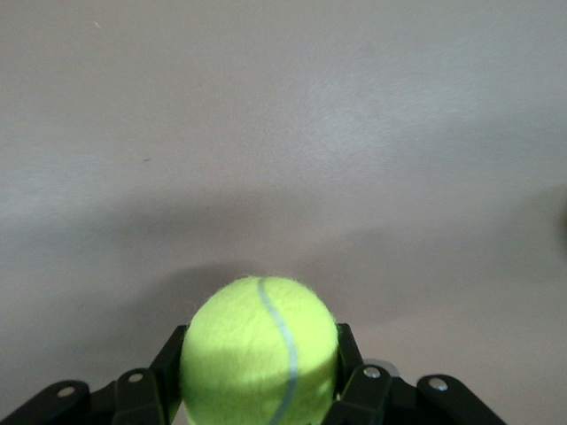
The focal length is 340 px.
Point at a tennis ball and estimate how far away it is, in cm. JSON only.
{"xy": [259, 363], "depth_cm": 11.1}
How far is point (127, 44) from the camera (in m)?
0.210
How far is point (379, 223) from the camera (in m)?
0.231
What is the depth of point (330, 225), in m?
0.230
